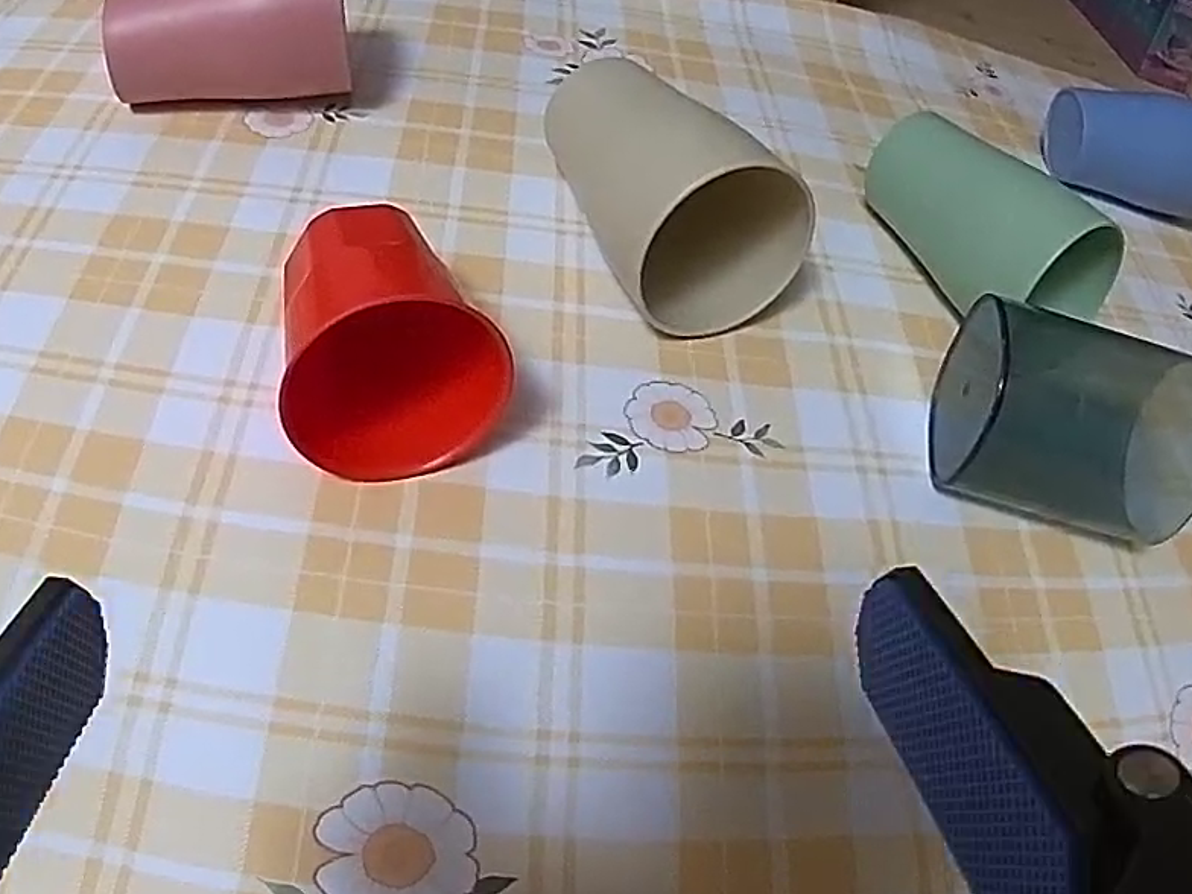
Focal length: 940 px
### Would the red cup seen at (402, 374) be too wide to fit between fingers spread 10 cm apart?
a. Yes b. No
b.

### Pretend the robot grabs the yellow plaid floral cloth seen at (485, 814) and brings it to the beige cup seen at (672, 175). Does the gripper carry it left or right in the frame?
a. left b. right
b.

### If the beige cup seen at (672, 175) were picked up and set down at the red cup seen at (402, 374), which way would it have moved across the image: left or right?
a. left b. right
a.

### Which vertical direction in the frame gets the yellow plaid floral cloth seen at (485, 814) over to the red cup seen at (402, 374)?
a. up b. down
a.

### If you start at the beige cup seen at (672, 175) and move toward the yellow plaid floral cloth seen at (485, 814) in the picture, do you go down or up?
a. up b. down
b.

